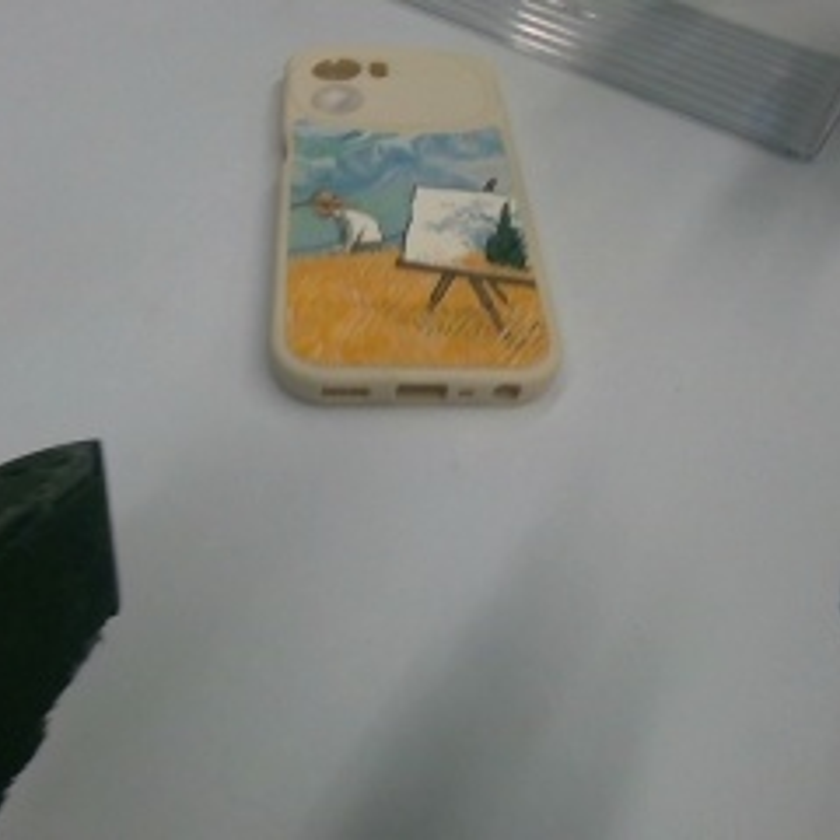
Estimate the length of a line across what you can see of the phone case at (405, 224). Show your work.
True size ≈ 8.1 cm
Opposite edges: (278, 224), (533, 224)
Size in the image = 533 − 278 = 255 px
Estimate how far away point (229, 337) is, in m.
0.22
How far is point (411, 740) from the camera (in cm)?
16.0
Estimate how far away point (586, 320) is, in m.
0.24
